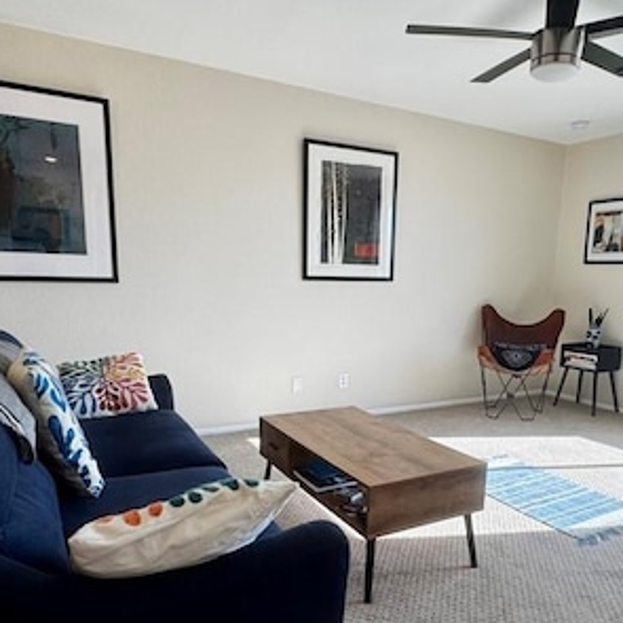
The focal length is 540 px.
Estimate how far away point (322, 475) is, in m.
2.277
